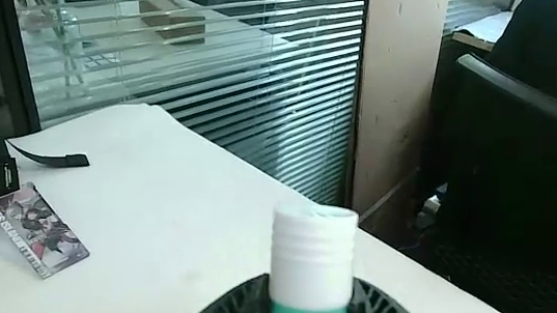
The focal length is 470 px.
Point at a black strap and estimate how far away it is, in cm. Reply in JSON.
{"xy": [51, 159], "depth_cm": 55.2}
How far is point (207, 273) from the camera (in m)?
0.48
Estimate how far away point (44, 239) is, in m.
0.45
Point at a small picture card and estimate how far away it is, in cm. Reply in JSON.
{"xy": [34, 230], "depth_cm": 44.8}
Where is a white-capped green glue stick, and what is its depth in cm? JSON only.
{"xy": [309, 251], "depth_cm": 12.6}
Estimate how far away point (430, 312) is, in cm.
50.1
